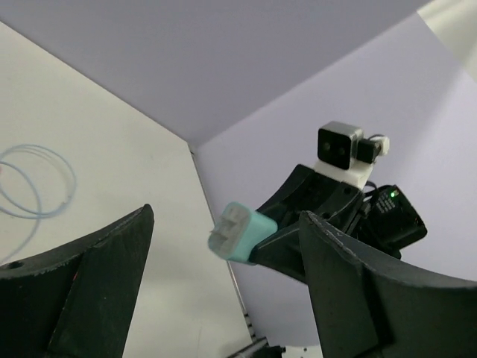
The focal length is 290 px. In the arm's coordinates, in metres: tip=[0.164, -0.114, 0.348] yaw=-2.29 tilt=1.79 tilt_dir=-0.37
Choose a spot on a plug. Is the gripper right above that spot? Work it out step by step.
Plug: at (242, 233)
Spot straight below the gripper: left of the image
Offset right in the image ≈ 0.044 m
Offset up in the image ≈ 0.047 m
Image right, in the arm's axes = (cos(yaw), sin(yaw)) = (cos(-2.29), sin(-2.29)) = (-0.659, -0.752)
Image up, in the arm's axes = (-sin(yaw), cos(yaw)) = (0.752, -0.659)
Move = offset right × image right + offset up × image up = 0.044 × (-0.659, -0.752) + 0.047 × (0.752, -0.659) = (0.006, -0.064) m
Target = tip + move = (0.164, -0.114) + (0.006, -0.064) = (0.170, -0.178) m
Distance to move = √(0.006² + (-0.064)²) = 0.064 m
Lined up (within 0.02 m)? 0.064 ≥ 0.02, so no
